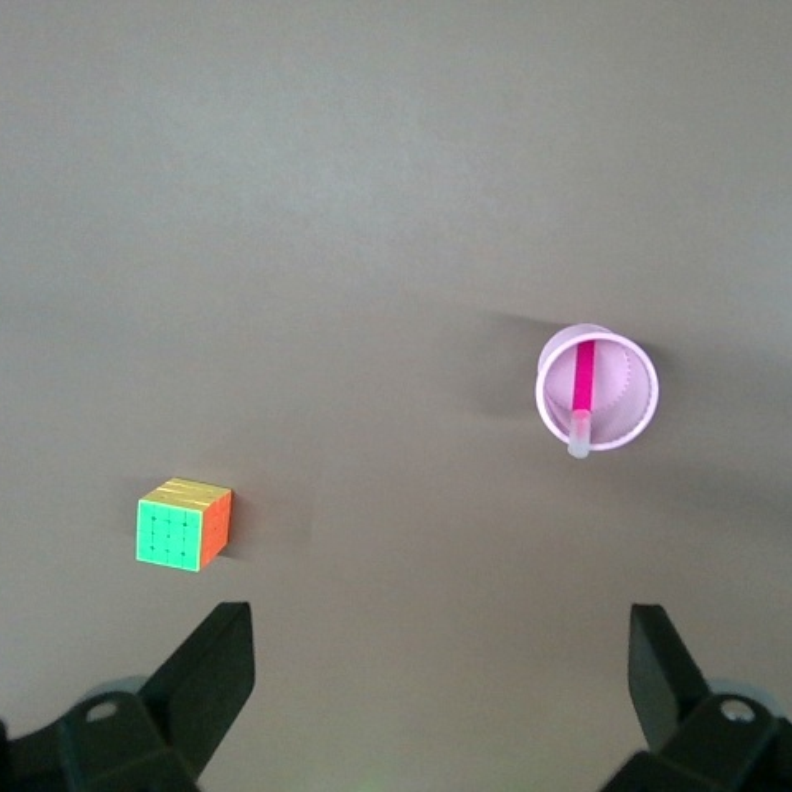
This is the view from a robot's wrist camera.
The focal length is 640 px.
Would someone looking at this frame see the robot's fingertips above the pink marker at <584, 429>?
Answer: No.
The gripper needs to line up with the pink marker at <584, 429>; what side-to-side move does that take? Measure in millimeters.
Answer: Around 88 mm right.
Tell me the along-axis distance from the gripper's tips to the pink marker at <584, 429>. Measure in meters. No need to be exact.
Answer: 0.32 m or so.
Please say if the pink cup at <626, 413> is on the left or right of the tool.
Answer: The answer is right.
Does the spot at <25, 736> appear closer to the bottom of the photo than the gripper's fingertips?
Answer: Yes.
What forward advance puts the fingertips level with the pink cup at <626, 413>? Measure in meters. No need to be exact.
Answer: 0.36 m ahead.
